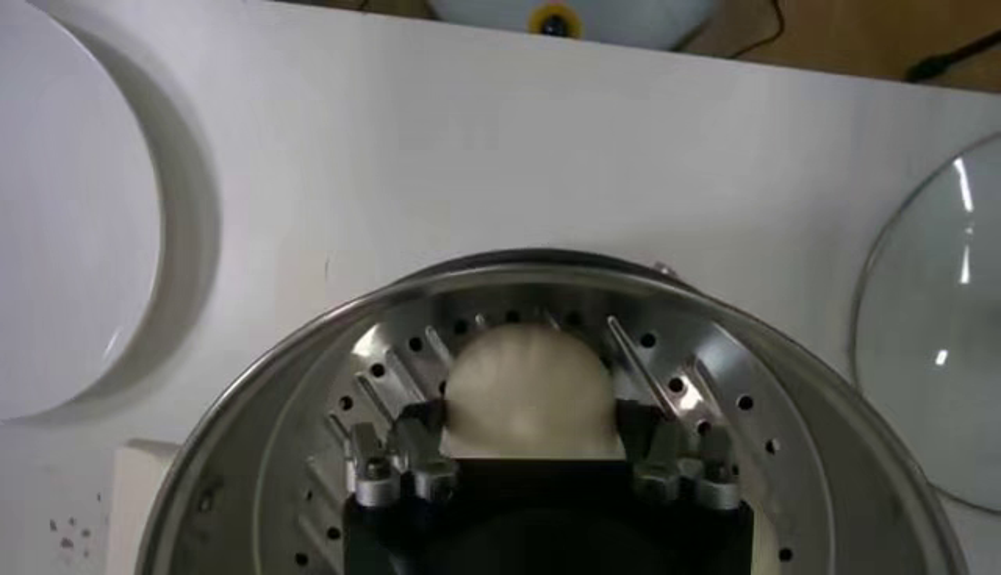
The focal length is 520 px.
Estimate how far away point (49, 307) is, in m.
0.402
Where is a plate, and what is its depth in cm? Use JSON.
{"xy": [82, 217], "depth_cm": 39.3}
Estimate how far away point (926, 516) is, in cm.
17.1
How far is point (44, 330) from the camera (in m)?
0.403
